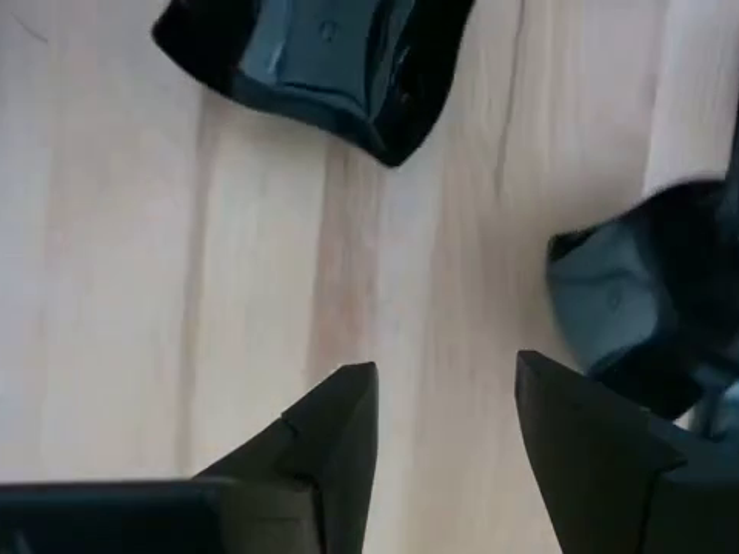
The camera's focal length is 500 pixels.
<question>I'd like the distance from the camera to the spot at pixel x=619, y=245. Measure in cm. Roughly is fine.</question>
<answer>It's about 19 centimetres away.</answer>
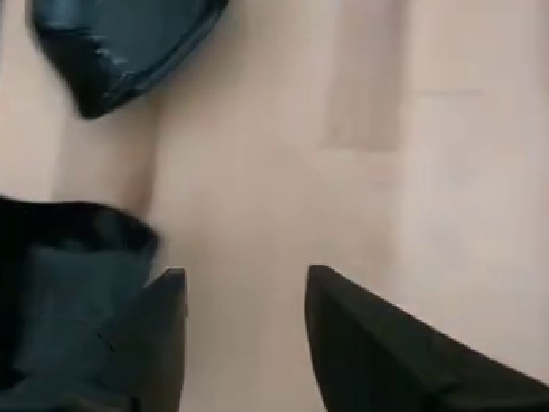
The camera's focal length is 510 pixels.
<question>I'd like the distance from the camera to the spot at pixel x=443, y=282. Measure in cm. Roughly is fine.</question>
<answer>It's about 19 centimetres away.</answer>
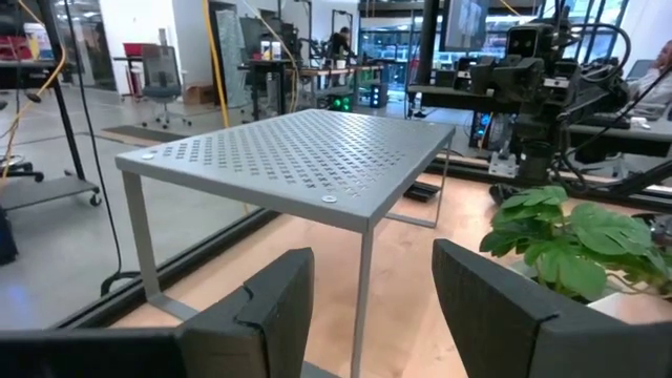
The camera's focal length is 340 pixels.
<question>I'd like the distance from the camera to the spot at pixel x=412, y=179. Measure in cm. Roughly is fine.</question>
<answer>It's about 27 centimetres away.</answer>
